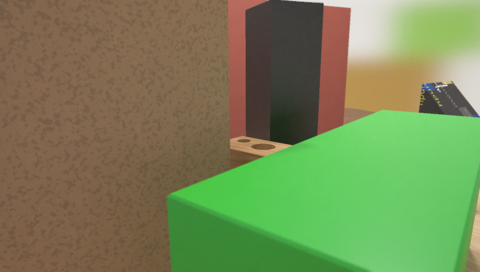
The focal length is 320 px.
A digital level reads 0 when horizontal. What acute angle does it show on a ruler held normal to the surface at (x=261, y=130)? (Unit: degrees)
0

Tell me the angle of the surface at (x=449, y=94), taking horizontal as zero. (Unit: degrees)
50

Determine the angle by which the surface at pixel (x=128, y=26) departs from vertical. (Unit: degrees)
0

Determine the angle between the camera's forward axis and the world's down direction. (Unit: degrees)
77

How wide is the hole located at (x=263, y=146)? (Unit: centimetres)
2.0

